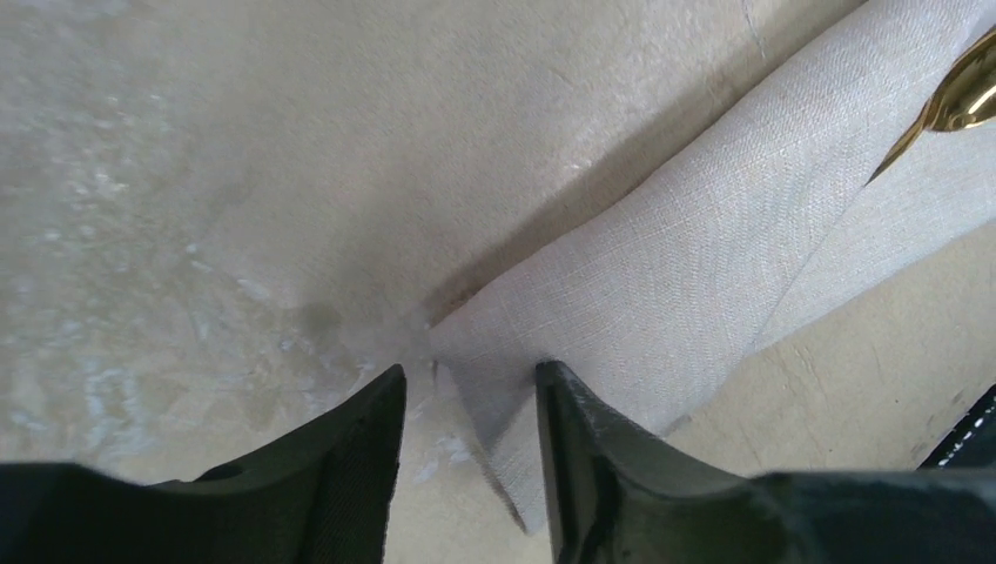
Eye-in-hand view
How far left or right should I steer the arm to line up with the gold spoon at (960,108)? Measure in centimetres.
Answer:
Approximately 18.0 cm right.
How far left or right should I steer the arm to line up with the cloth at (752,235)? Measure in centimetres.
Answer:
Approximately 8.6 cm right.
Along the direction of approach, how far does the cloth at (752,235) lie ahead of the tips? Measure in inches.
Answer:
I'd say 1.5 in.
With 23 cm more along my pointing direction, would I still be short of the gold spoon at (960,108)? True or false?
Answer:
False
